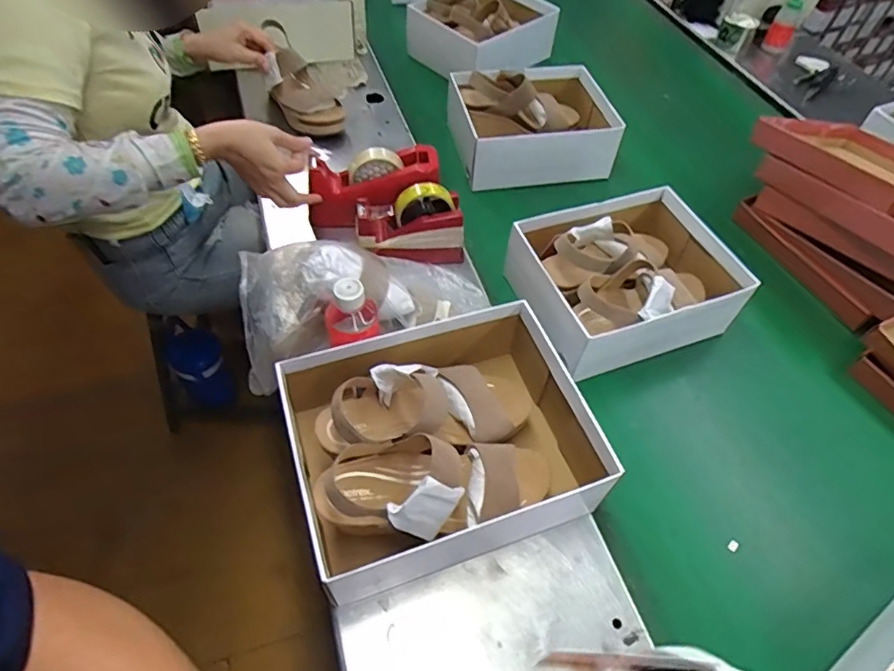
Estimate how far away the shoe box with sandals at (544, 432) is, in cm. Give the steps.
Edge pixels: (299, 490), (583, 396)
Physical size ≈ 32.4 cm
Size in the image = √((583 − 299)² + (490 − 396)²) = 299 px
Focal length ≈ 550 px
Depth = focal length × physical size / size in the image = 550 × 32.4 / 299 = 59.6 cm
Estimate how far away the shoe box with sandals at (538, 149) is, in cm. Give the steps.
Edge pixels: (447, 125), (625, 125)
Physical size ≈ 31.8 cm
Size in the image = 625 − 447 = 178 px
Depth = focal length × physical size / size in the image = 550 × 31.8 / 178 = 98.3 cm
